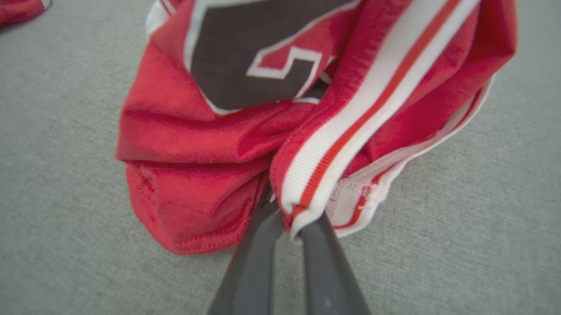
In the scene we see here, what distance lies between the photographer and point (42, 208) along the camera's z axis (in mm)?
122

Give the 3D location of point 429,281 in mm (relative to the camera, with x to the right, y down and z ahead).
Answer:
(76, 64, 106)

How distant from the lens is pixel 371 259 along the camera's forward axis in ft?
0.363

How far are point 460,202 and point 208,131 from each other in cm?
14.7

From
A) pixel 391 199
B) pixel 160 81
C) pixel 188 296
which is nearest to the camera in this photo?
pixel 160 81

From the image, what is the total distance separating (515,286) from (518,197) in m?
0.056

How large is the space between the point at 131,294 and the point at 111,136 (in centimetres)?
10.1

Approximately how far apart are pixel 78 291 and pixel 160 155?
0.309 ft

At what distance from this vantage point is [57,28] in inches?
8.58

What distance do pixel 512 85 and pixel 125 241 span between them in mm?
331

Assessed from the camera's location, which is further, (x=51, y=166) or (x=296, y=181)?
(x=51, y=166)

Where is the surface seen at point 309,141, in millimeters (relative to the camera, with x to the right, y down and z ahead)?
(10, -5, 76)

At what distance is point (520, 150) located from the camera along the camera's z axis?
14.8 centimetres

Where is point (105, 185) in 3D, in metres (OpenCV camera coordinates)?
(-0.105, 0.018, 0.128)

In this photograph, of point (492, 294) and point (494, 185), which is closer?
point (492, 294)

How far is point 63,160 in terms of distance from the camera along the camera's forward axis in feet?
0.448

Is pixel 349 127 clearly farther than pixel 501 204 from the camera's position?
No

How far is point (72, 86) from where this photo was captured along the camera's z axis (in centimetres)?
17.1

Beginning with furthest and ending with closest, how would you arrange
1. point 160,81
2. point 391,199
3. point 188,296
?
point 391,199
point 188,296
point 160,81

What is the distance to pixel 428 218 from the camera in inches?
4.76

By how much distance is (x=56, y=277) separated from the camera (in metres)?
0.107

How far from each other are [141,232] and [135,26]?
215 mm

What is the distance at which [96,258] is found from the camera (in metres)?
0.110
